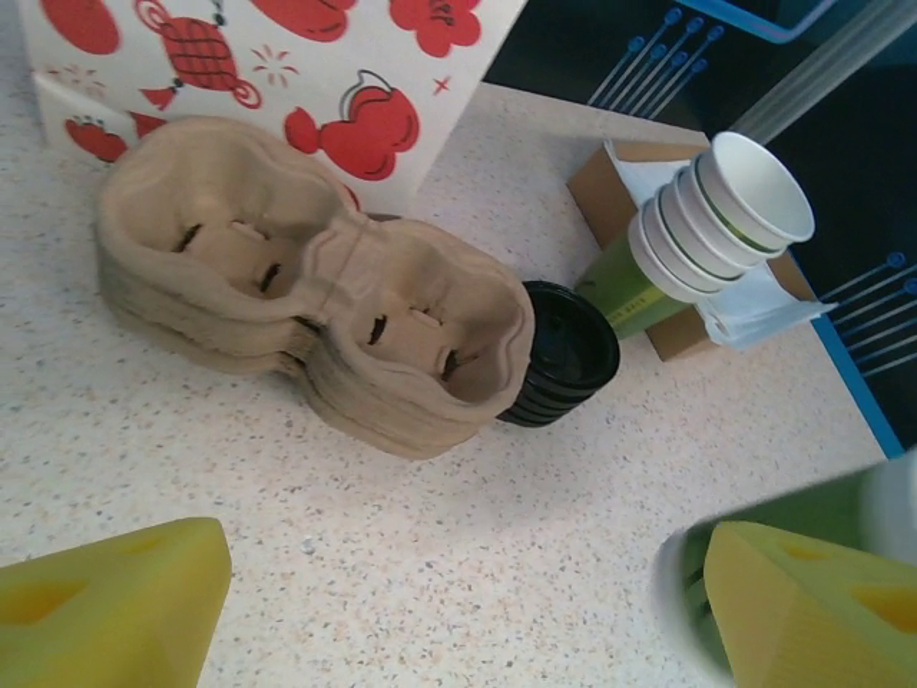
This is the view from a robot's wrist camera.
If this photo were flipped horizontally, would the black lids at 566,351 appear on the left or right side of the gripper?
left
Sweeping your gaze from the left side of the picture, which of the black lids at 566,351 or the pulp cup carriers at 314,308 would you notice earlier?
the pulp cup carriers
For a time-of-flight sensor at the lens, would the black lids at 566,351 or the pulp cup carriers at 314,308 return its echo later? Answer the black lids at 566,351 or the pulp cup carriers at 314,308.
the black lids
